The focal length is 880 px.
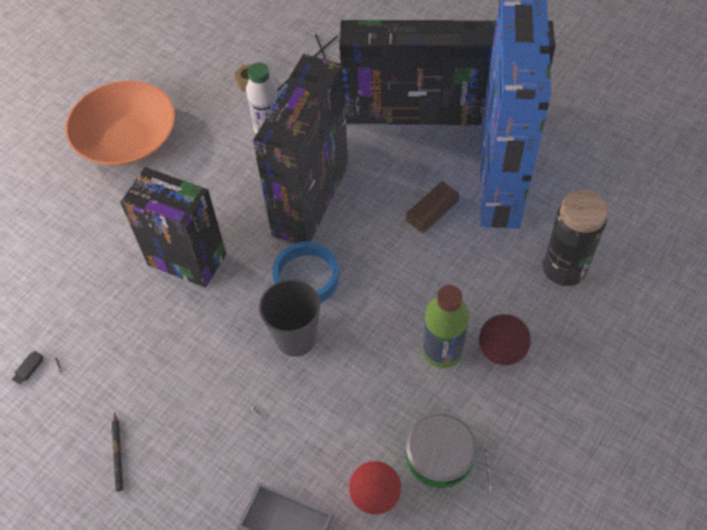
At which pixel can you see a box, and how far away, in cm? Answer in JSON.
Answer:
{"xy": [175, 226], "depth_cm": 111.2}

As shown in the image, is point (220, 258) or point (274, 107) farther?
point (220, 258)

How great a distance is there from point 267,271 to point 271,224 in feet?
0.215

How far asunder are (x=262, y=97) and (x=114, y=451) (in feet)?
1.772

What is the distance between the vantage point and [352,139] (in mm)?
1363

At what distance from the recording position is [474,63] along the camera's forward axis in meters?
1.256

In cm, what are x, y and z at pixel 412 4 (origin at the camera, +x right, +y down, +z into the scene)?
(10.1, -44.6, 151.4)

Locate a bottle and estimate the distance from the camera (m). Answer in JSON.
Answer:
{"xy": [445, 328], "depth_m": 1.067}

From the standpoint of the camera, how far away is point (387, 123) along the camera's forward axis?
1373mm

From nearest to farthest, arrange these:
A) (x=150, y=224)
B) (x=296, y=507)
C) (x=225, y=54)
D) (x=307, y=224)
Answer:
(x=296, y=507) → (x=150, y=224) → (x=307, y=224) → (x=225, y=54)

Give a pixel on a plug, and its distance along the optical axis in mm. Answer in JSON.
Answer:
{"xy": [28, 367], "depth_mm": 1166}

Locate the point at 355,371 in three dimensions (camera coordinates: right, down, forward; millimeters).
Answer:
(2, 140, 1159)

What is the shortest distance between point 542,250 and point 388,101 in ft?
1.059

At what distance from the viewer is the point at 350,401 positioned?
44.77 inches

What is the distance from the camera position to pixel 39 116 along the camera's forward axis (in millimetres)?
1406

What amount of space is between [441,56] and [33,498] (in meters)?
0.795

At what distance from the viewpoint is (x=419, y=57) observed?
4.104 ft

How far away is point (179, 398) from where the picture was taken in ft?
3.762

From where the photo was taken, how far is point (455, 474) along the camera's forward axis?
104.8 cm

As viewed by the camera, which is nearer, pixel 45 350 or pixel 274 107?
pixel 274 107
